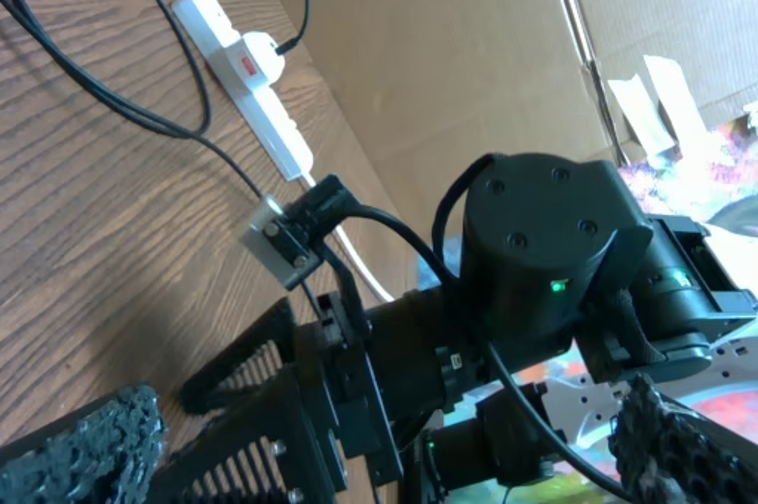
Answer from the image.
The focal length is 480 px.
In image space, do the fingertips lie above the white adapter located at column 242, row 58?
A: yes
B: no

B

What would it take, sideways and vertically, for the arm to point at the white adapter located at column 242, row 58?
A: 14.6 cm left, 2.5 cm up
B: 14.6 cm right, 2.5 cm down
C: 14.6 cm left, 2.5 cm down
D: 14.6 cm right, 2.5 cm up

A

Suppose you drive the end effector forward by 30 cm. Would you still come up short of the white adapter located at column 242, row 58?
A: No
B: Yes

B

